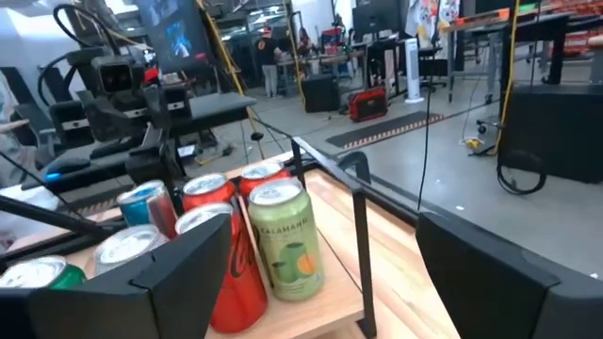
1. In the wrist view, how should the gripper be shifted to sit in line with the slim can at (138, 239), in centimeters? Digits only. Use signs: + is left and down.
(15.3, 9.5)
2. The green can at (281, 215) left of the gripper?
Yes
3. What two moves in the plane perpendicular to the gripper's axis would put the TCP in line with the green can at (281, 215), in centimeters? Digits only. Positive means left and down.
(2.8, 8.4)
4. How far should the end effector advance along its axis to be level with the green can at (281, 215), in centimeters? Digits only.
15.9
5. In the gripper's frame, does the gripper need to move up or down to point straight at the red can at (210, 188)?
down
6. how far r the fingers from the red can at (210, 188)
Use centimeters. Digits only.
26.2
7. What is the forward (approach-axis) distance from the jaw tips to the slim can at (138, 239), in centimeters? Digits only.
13.4
